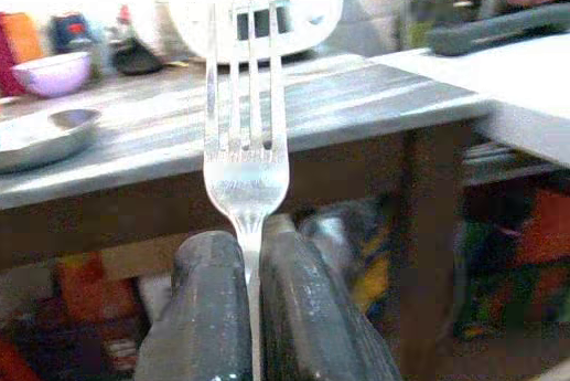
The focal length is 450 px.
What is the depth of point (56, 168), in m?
0.441
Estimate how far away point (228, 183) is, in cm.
11.8
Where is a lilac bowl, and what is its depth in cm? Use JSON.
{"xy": [51, 76], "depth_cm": 81.0}
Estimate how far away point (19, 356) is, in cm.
90.0
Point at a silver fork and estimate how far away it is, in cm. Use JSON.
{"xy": [247, 178], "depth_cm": 11.8}
